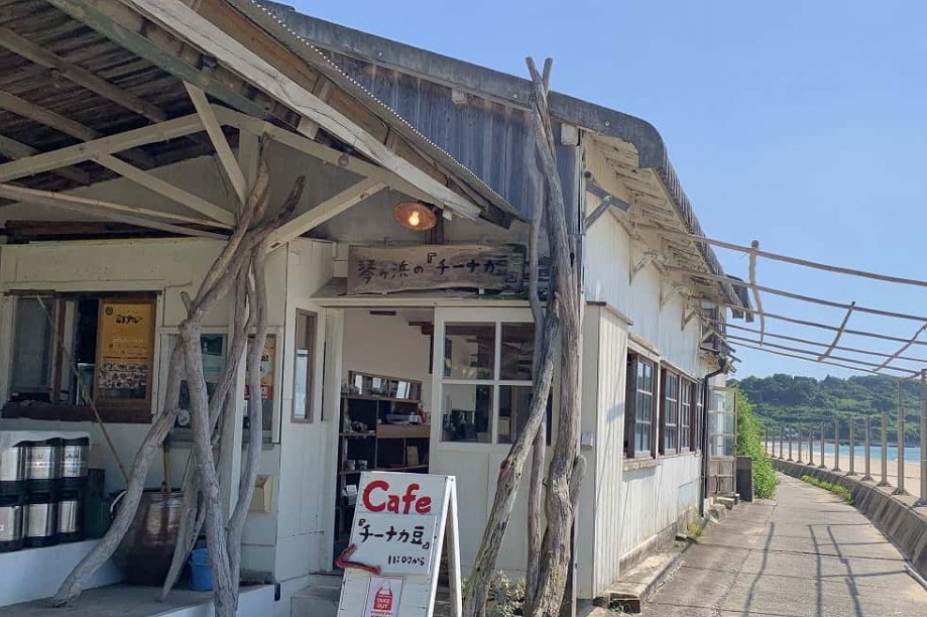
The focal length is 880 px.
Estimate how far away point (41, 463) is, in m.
6.125
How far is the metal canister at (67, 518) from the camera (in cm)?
632.4
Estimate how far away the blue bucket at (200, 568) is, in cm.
629.7
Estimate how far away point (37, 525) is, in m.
6.055
